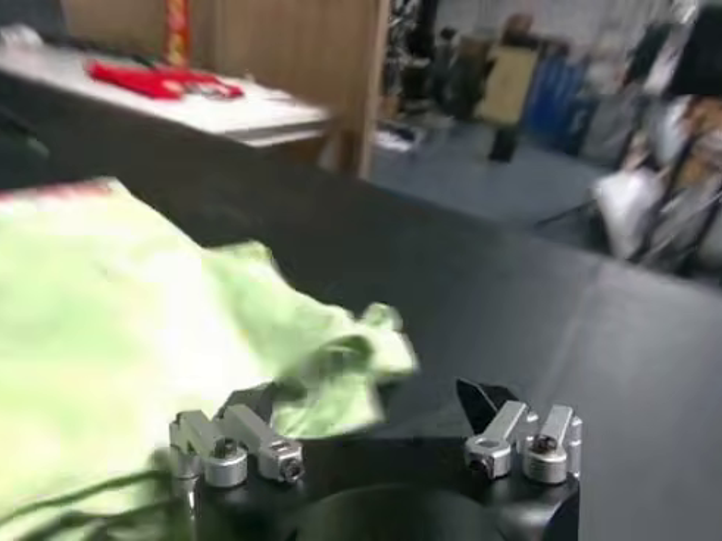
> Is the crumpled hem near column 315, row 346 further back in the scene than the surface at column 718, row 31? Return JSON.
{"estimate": false}
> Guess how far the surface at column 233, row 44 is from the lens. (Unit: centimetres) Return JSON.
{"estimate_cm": 150.2}
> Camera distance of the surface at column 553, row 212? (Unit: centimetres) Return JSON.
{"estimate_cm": 366.3}
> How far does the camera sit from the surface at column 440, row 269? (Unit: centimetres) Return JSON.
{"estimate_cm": 41.6}
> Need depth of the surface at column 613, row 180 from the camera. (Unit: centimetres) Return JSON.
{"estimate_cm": 294.8}
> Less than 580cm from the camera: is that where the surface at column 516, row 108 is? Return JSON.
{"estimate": false}
